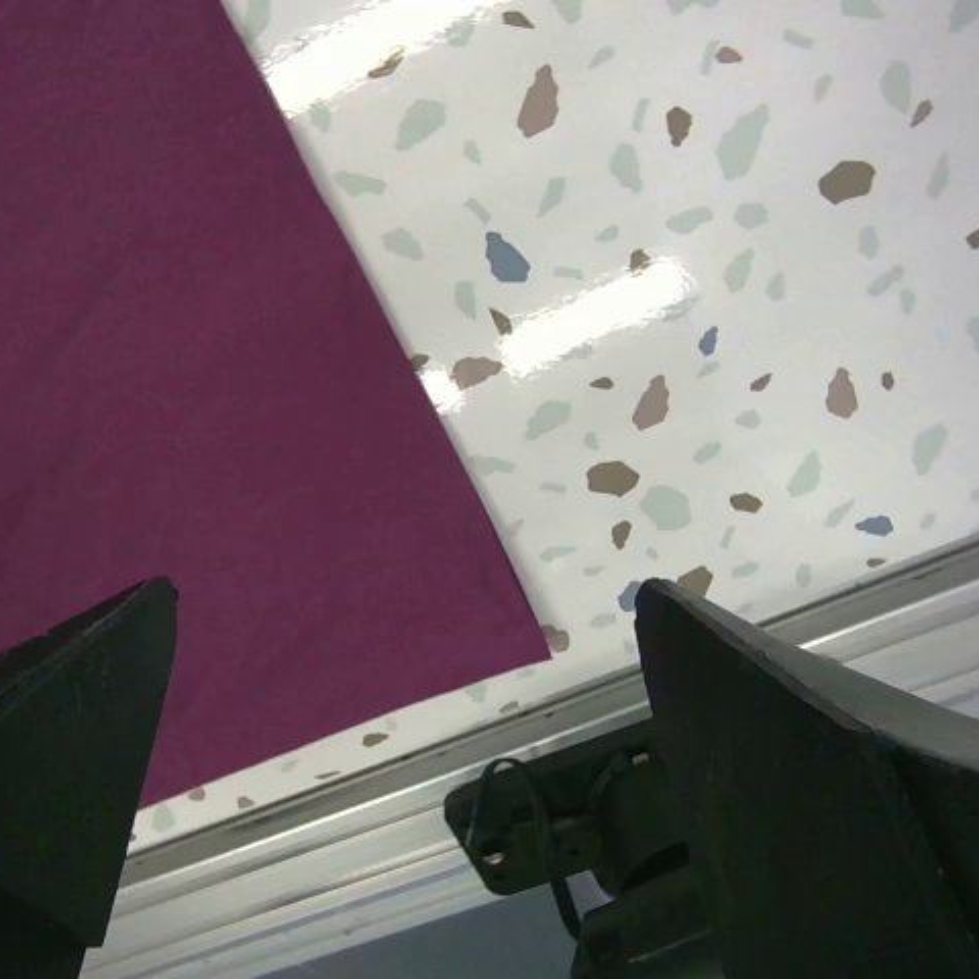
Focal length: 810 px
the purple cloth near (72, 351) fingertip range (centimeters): 22.0
